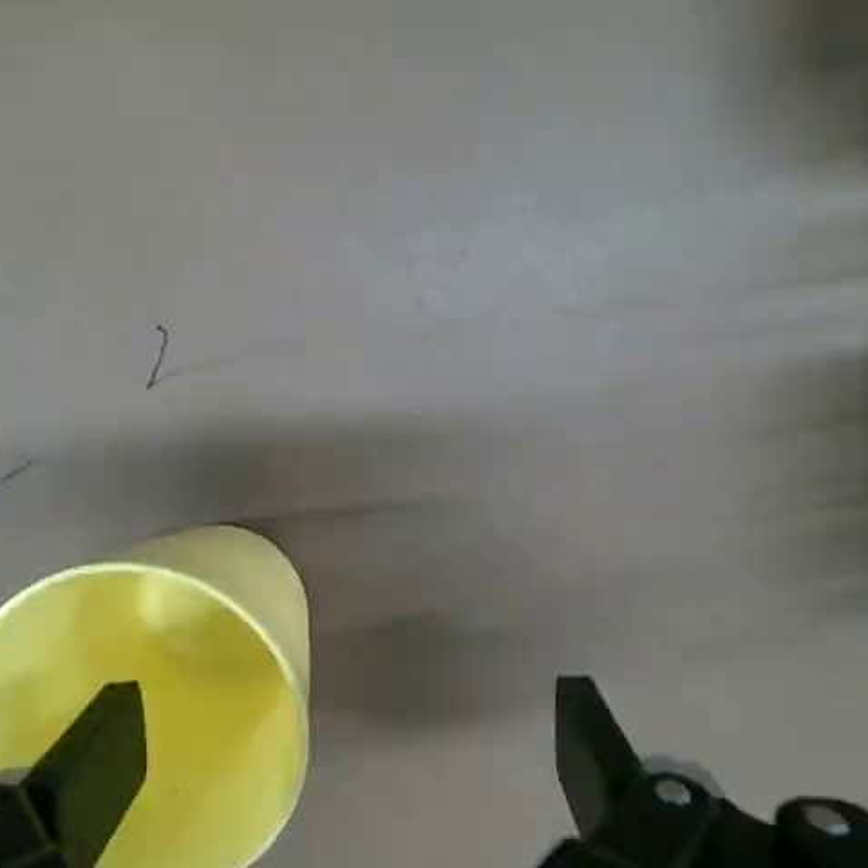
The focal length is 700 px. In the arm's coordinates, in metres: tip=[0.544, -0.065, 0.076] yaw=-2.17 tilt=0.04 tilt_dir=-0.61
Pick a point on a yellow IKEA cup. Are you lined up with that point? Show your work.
Yellow IKEA cup: at (198, 615)
Going straight down, the gripper lands at: (369, 588)
Offset right in the image ~ -0.055 m
Offset up in the image ~ -0.008 m
Image right, in the arm's axes = (cos(yaw), sin(yaw)) = (cos(-2.17), sin(-2.17)) = (-0.564, -0.826)
Image up, in the arm's axes = (-sin(yaw), cos(yaw)) = (0.826, -0.564)
Move = offset right * image right + offset up * image up = -0.055 * (-0.564, -0.826) + (-0.008) * (0.826, -0.564) = (0.024, 0.050) m
Goal = tip + move = (0.544, -0.065) + (0.024, 0.050) = (0.568, -0.015) m
Length of the move = sqrt(0.024**2 + 0.050**2) = 0.055 m
Lined up (within 0.02 m)? 0.055 >= 0.02, so no
